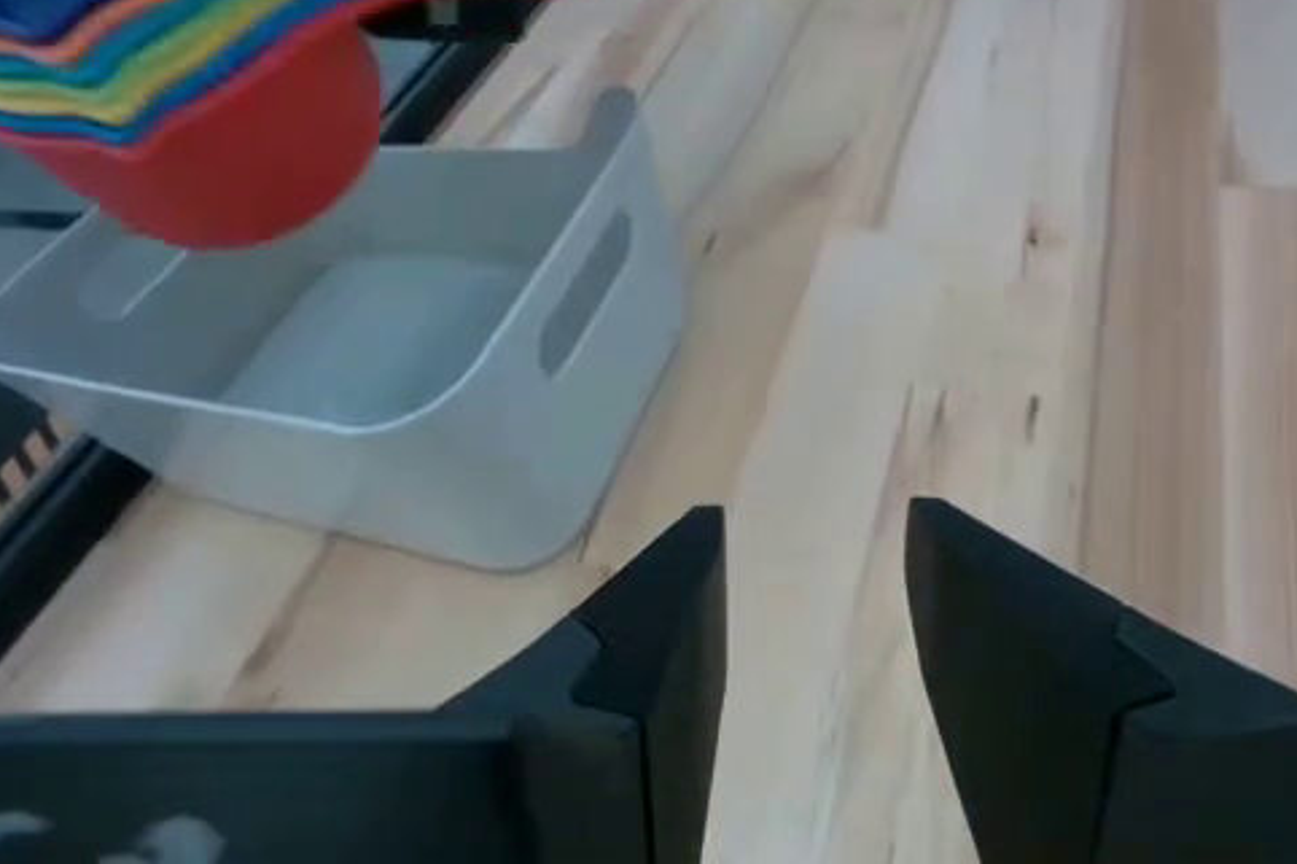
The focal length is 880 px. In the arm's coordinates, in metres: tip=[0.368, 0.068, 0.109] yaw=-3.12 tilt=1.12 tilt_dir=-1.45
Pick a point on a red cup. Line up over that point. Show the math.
Red cup: at (248, 162)
Going straight down, the gripper lands at: (891, 828)
Offset right in the image ≈ -0.124 m
Offset up in the image ≈ 0.118 m
Image right, in the arm's axes = (cos(yaw), sin(yaw)) = (cos(-3.12), sin(-3.12)) = (-1.000, -0.022)
Image up, in the arm's axes = (-sin(yaw), cos(yaw)) = (0.022, -1.000)
Move = offset right × image right + offset up × image up = -0.124 × (-1.000, -0.022) + 0.118 × (0.022, -1.000) = (0.127, -0.115) m
Goal = tip + move = (0.368, 0.068) + (0.127, -0.115) = (0.495, -0.047) m
Distance to move = √(0.127² + (-0.115)²) = 0.171 m
Lined up before the move (within 0.02 m)? 0.171 ≥ 0.02, so no
